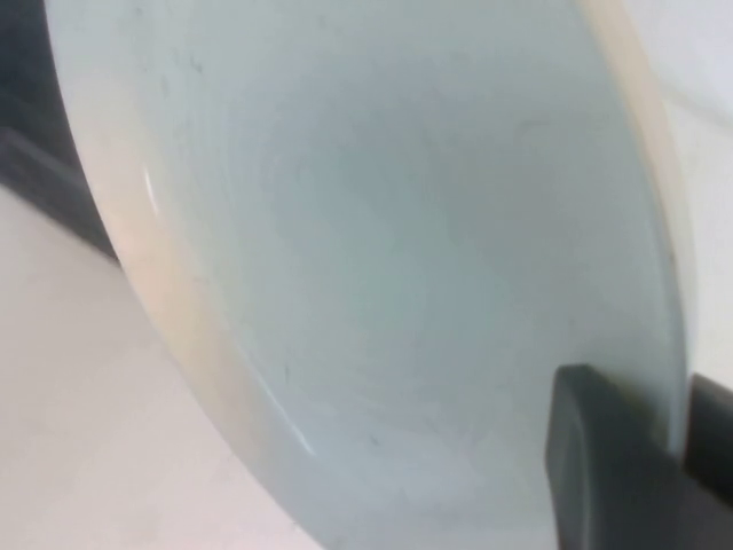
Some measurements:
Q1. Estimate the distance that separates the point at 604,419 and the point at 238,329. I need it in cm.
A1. Close to 14.0 centimetres.

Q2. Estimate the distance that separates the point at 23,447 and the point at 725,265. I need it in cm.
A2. Close to 53.2 centimetres.

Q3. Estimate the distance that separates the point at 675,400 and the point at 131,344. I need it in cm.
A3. Close to 43.7 centimetres.

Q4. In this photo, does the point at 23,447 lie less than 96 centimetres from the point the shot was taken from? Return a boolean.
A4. true

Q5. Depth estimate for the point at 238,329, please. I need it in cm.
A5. Estimated at 21.5 centimetres.

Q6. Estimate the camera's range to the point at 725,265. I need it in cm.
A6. It's about 55.1 centimetres away.

